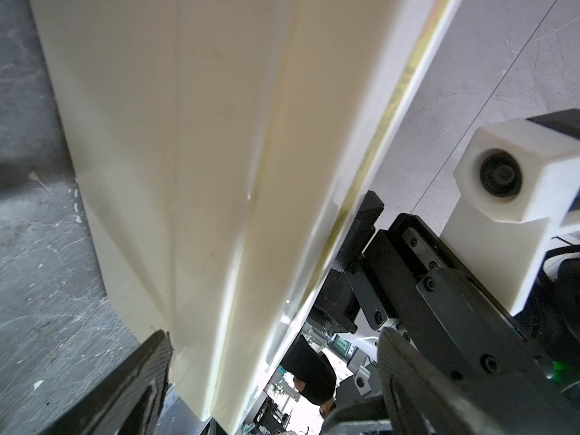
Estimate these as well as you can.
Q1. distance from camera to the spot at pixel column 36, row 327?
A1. 0.112 m

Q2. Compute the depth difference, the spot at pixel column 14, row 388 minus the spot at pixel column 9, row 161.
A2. 0.043 m

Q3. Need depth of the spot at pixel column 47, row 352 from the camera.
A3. 0.124 m

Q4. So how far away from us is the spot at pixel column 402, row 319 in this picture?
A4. 0.159 m

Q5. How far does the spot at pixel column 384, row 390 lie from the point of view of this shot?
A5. 0.090 m

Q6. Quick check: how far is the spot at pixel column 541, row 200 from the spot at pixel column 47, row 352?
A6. 0.233 m

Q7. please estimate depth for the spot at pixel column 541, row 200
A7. 0.092 m

